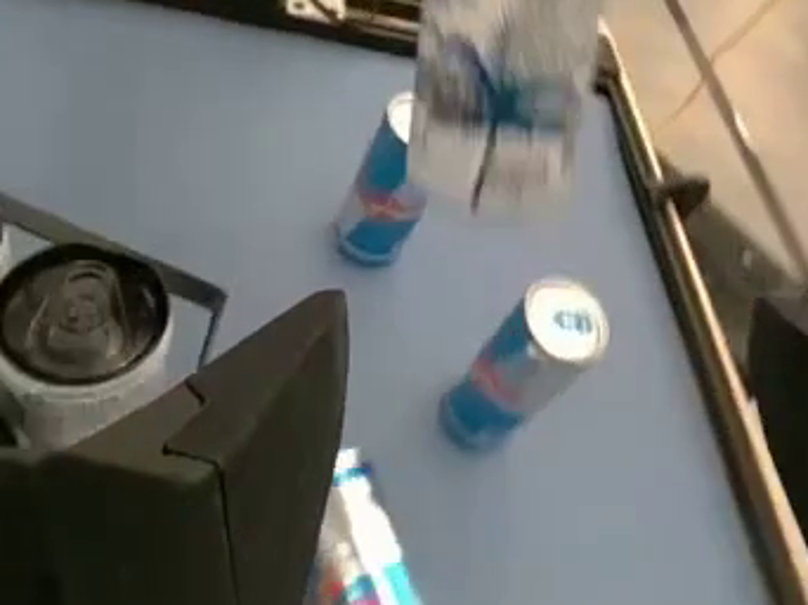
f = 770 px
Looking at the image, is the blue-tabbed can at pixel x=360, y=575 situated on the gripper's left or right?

left

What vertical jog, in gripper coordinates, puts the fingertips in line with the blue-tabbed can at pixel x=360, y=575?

9.8 in down

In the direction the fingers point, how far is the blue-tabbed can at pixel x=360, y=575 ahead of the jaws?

7.4 in

